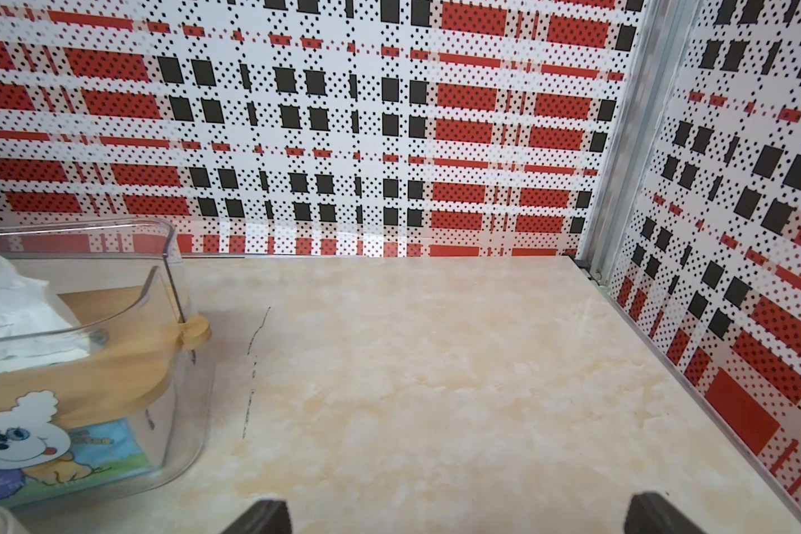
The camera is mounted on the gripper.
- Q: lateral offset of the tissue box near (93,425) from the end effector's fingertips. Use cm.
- 17.8 cm to the left
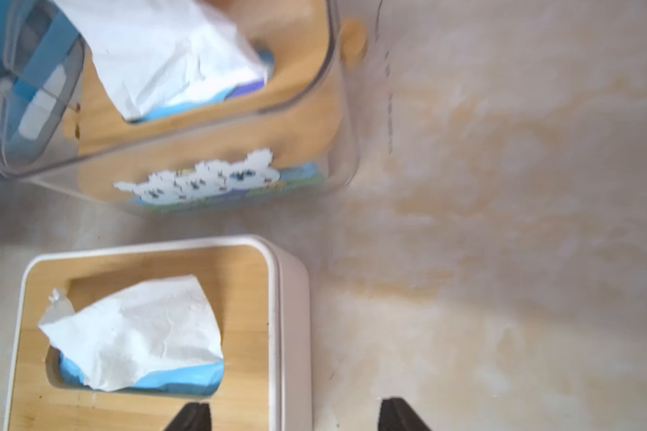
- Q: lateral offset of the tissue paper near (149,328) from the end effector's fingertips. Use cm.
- 6.6 cm to the left
